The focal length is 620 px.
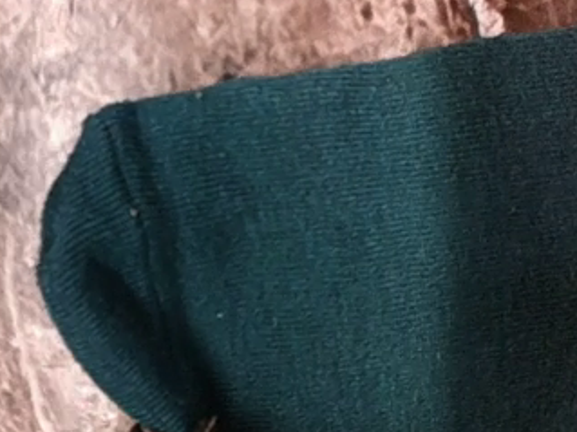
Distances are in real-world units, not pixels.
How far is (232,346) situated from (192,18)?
0.157 ft

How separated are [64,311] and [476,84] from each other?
0.07 m

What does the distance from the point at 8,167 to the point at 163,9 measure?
0.03m

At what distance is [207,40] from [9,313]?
53mm

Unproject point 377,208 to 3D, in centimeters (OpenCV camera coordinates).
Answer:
(1.2, -0.1, 8.5)

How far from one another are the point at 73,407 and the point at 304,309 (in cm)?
4.2

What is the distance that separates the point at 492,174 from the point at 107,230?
5.5cm

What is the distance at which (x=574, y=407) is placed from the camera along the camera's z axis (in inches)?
3.48

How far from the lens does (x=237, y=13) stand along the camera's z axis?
3.43 inches

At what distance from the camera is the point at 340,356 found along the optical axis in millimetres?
87

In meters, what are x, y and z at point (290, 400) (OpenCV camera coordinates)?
(0.001, 0.027, 0.088)

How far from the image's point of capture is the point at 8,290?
92mm

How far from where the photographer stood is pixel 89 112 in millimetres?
84

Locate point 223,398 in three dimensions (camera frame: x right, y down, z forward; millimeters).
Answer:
(-9, 27, 88)

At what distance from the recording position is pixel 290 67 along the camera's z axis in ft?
0.29

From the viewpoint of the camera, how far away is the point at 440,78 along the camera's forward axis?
8.4 cm

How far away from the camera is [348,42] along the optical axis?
0.09 metres

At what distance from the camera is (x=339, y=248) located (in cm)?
8.6
